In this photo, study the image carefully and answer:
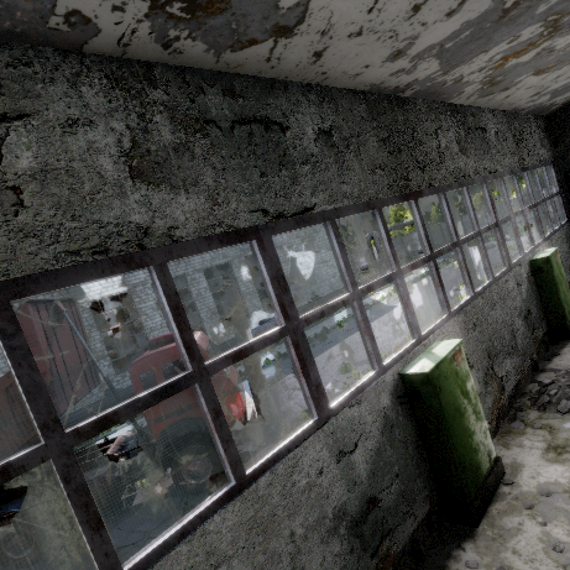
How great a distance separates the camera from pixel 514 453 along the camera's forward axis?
6.96 meters

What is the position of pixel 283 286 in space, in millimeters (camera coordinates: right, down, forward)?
(-12, 29, 4739)

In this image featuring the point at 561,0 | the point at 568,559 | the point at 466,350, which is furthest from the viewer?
the point at 466,350

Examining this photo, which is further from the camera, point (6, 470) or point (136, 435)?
point (136, 435)

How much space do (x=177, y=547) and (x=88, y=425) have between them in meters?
1.30

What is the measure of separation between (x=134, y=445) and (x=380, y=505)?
7516 mm

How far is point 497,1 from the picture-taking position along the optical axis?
17.7 feet

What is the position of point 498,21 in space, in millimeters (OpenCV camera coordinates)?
(3147, -3845, 6016)

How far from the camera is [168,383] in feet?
11.6

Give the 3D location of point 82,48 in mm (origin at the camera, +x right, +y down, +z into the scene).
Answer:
(-1768, -2047, 3625)

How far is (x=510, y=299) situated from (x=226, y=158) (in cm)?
823

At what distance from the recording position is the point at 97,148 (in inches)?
140

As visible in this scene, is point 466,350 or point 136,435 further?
point 136,435

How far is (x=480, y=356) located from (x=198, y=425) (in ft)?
21.7

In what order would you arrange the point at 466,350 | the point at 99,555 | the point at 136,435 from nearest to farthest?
the point at 99,555 → the point at 466,350 → the point at 136,435

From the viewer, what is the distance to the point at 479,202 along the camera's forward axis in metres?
50.6

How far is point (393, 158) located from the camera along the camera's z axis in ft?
23.2

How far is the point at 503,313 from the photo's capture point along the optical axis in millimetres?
9198

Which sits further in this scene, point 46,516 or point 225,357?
point 46,516

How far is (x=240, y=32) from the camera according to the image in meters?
4.17

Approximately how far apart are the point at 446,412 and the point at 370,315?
66.4ft

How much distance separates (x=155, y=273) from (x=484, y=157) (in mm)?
9647

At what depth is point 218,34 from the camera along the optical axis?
4.07 meters
